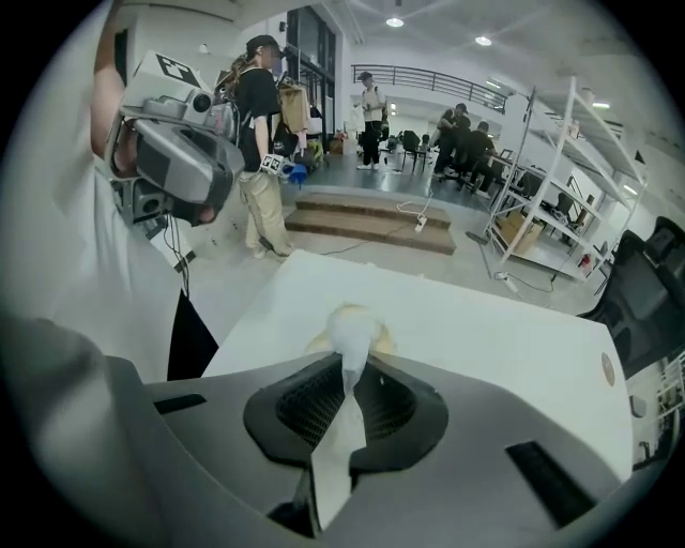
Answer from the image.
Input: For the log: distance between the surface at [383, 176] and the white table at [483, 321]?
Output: 285 centimetres.
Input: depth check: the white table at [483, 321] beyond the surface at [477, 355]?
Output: Yes.
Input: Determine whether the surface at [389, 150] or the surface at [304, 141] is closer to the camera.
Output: The surface at [304, 141].
